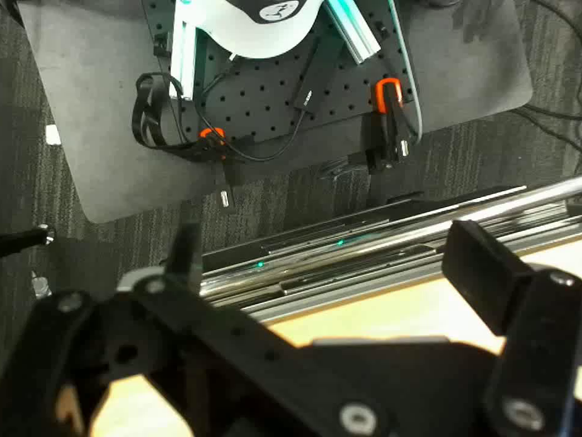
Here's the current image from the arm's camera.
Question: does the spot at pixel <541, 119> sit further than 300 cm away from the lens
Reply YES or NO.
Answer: NO.

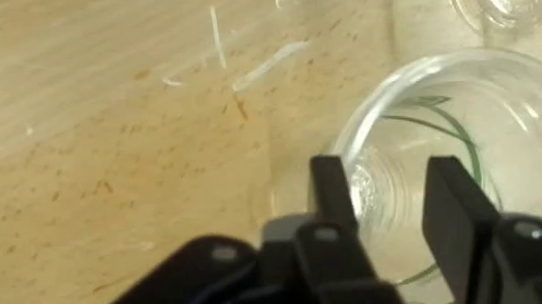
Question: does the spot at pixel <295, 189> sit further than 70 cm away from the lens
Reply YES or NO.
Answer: NO.

